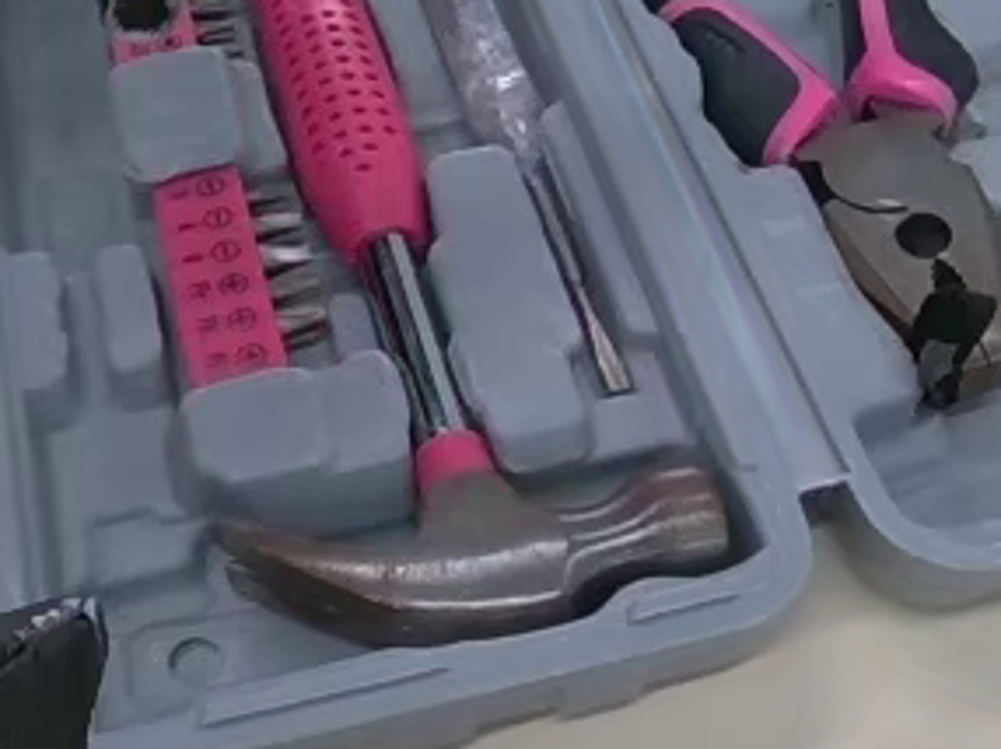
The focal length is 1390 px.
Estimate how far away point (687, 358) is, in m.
0.219
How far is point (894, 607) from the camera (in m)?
0.211
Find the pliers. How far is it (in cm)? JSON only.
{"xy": [908, 211], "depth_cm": 23.4}
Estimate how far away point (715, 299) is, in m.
0.224
